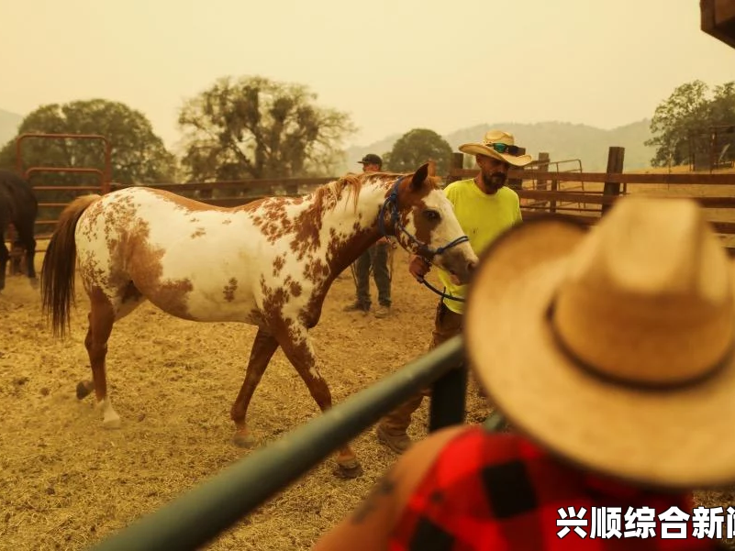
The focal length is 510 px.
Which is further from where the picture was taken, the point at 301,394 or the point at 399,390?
the point at 301,394

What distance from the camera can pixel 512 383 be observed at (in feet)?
1.99

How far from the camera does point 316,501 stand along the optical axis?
2813mm

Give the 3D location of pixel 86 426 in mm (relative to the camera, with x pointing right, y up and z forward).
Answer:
(-1964, -1061, 3622)

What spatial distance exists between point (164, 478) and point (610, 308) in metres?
3.11

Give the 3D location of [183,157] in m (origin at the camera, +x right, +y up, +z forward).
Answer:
(-8.51, 5.50, 23.85)

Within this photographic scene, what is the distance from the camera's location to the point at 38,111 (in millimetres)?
24671

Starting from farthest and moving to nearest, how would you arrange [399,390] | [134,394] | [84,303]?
[84,303] > [134,394] > [399,390]

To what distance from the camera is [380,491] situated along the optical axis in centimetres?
69

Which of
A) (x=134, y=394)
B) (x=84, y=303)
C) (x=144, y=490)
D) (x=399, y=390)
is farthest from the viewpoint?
(x=84, y=303)

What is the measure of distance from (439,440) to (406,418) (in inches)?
105

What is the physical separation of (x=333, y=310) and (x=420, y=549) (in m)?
6.36

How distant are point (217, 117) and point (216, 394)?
74.3 feet

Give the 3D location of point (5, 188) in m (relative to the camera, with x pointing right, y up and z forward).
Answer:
(-5.08, 1.23, 7.32)

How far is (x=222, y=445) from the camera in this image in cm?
344

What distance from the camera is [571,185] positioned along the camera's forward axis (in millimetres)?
24146

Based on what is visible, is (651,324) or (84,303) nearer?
(651,324)

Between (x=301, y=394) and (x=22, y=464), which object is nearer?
(x=22, y=464)

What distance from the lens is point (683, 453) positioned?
534 mm

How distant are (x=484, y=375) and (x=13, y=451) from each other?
12.1ft

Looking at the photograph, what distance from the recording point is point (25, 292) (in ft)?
23.9

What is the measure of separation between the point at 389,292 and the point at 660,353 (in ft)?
20.6

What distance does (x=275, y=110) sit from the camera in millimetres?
24643
